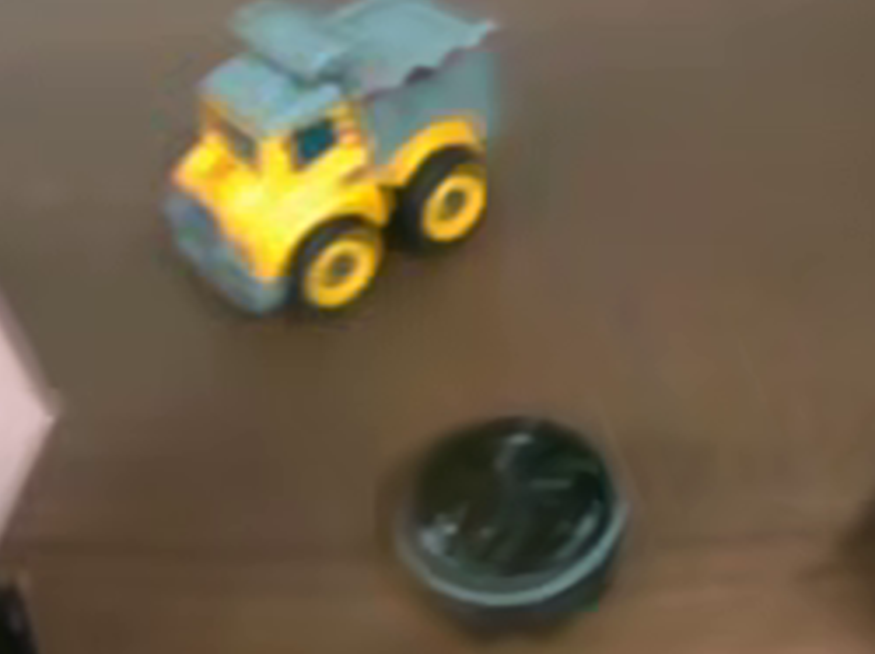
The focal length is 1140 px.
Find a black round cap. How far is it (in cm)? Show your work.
Location: (512, 522)
Edge pixels: (397, 521), (621, 521)
Apparent size = 621 - 397 = 224 px
Actual size ~ 5.1 cm
Depth = focal length * actual size / apparent size = 1140 * 5.1 / 224 = 26.0 cm
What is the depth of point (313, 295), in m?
0.335
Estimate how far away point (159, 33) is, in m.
0.489
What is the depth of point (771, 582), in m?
0.268
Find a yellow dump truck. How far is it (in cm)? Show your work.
Location: (337, 148)
Edge pixels: (187, 148), (488, 148)
Apparent size = 488 - 187 = 301 px
Actual size ~ 9.1 cm
Depth = focal length * actual size / apparent size = 1140 * 9.1 / 301 = 34.5 cm
